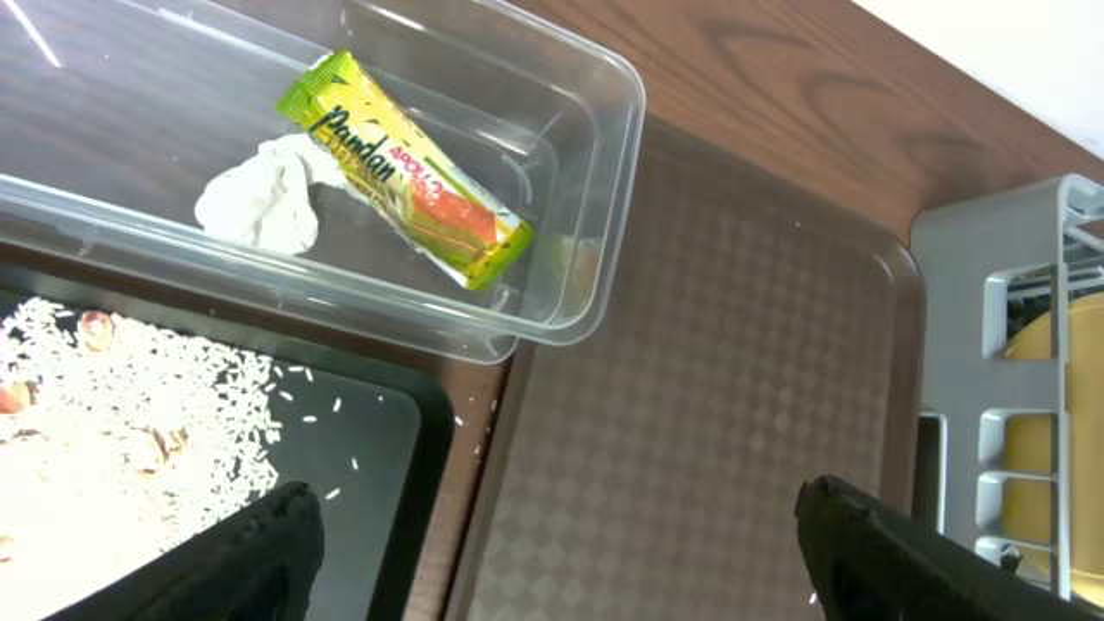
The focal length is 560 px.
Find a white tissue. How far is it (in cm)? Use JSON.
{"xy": [254, 213], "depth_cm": 24.7}
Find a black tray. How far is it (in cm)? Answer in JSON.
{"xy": [392, 430], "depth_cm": 28.8}
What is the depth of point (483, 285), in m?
0.300
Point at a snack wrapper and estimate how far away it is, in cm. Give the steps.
Location: (442, 213)
Edge pixels: (304, 75), (504, 268)
Size in the image = √((504 - 304)² + (268 - 75)²) = 278 px
True size ≈ 13.3 cm
Distance from the camera = focal length × true size / size in the image = 560 × 13.3 / 278 = 26.8 cm
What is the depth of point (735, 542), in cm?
35.0
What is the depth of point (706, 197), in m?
0.382
